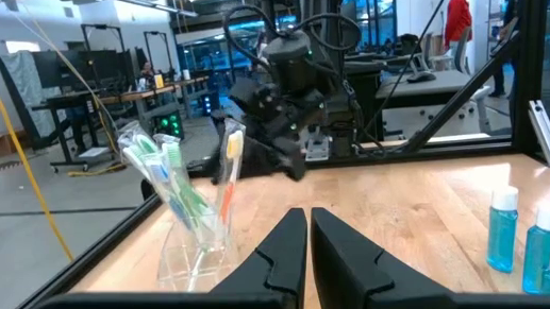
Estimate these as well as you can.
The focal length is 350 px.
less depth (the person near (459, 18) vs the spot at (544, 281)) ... the spot at (544, 281)
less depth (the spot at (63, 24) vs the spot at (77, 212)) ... the spot at (77, 212)
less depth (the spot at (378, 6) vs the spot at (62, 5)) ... the spot at (378, 6)
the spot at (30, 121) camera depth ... 3.97 meters
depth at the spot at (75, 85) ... 4.01 meters
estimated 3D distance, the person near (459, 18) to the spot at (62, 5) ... 4.89 meters
